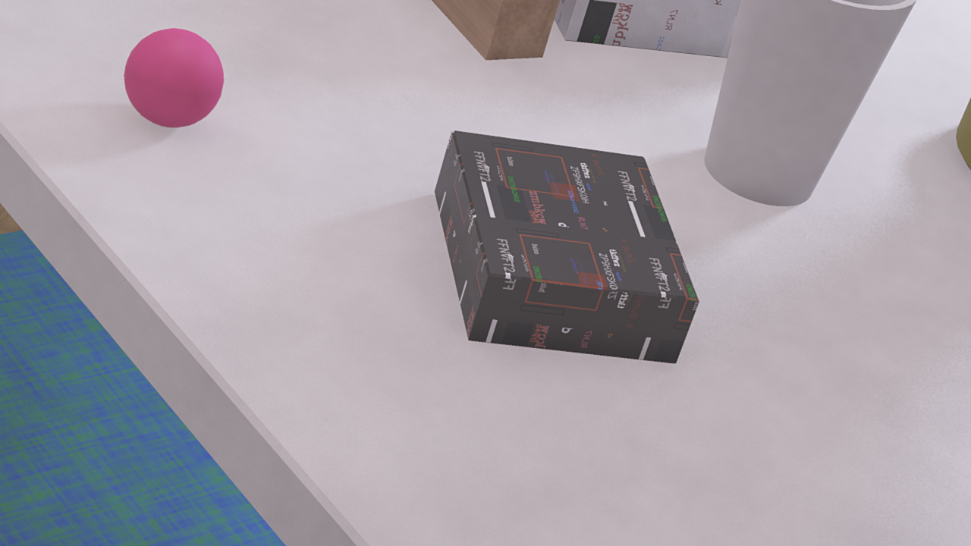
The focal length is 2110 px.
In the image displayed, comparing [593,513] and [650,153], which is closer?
[593,513]

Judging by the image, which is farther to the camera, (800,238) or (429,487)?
(800,238)

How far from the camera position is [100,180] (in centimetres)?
74.5

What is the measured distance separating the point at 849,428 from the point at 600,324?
9.5 cm

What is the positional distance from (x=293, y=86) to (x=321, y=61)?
0.026 m

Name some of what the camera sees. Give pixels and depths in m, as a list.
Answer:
- box [562, 249]: 0.728 m

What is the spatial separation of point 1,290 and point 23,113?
0.992 meters

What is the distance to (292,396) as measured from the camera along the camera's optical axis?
2.204 ft

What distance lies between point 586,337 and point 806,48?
15.8 cm

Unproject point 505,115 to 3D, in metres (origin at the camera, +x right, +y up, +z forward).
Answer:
(0.008, 0.064, 0.855)

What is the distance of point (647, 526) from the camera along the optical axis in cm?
66.3

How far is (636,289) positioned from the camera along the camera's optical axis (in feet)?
2.360

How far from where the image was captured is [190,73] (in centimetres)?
76.2

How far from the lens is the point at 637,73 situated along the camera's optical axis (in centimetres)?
91.4

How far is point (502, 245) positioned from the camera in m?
0.721

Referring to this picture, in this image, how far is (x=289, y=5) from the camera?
2.907 ft

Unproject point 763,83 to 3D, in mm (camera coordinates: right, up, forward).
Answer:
(108, 74, 818)

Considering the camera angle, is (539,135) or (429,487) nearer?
(429,487)
